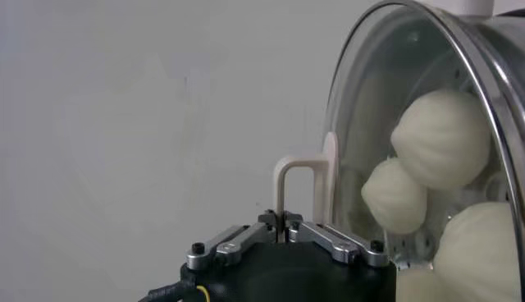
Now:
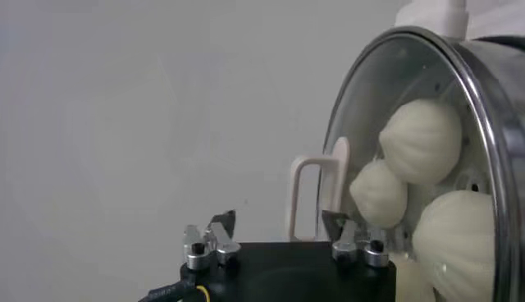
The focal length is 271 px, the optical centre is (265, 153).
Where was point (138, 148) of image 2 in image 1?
[143, 156]
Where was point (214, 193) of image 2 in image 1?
[223, 197]
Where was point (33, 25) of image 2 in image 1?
[31, 38]
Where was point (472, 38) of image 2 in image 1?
[497, 13]
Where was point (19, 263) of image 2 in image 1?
[39, 274]
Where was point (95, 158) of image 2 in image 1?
[102, 169]
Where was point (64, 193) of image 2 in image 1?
[75, 204]
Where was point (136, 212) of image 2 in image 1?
[147, 220]
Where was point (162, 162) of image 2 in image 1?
[169, 169]
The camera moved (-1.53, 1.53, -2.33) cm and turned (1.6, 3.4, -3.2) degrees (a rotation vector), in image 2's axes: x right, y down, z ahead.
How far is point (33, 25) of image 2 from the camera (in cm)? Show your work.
Match in image 1: (31, 38)
Lens distortion: small
With the camera's turn undone = (31, 38) rotated by (-1.6, -3.4, 3.2) degrees = (12, 27)
Parallax in x = 12 - 33 = -21 px
Pixels from centre = 12 - 265 = -253 px
Depth = (focal length * move right - pixels from centre * move ahead) / parallax = (271 * (-1.53) - (-253) * (-2.33)) / (-21) = (-414.63 - 589.49) / (-21) = -1004.12 / (-21) = 47.8 cm
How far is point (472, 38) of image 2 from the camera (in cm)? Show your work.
Match in image 1: (497, 13)
Lens distortion: small
With the camera's turn undone = (497, 13) rotated by (-1.6, -3.4, 3.2) degrees = (474, 41)
Parallax in y = 41 - 38 = 3 px, too small to triangulate
Estimated depth ~ 40.9 cm
